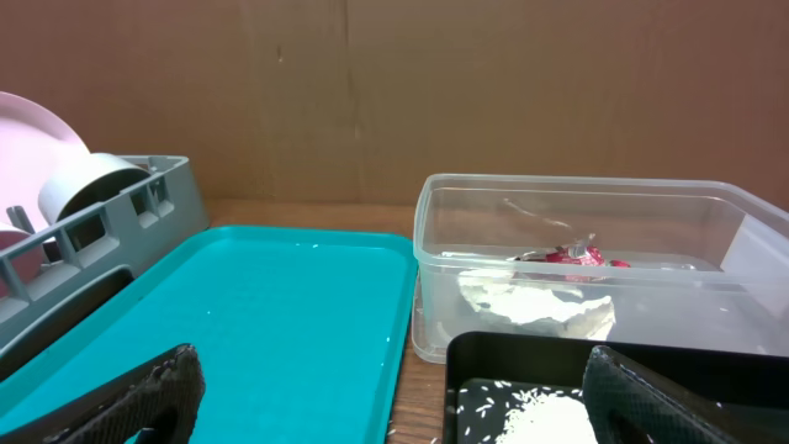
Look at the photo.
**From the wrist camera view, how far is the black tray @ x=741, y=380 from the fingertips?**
about 0.320 metres

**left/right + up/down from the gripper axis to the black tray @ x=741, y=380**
0.247 metres to the right, 0.148 metres down

